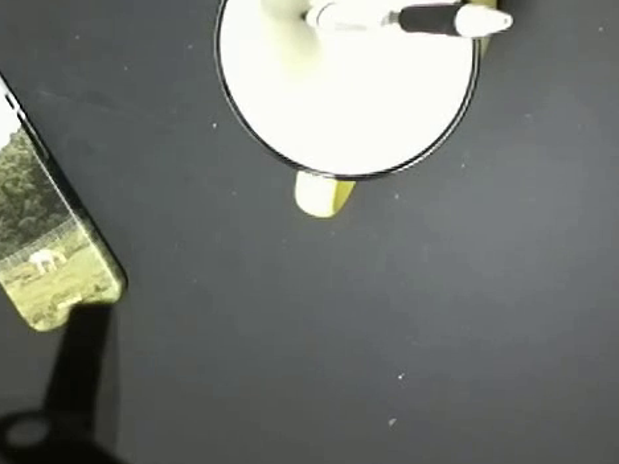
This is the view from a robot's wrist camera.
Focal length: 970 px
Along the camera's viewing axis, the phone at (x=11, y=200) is 525 mm out.
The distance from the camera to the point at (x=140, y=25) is 466 mm.
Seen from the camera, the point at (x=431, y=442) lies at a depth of 521 mm.
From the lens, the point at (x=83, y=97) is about 493 mm away.
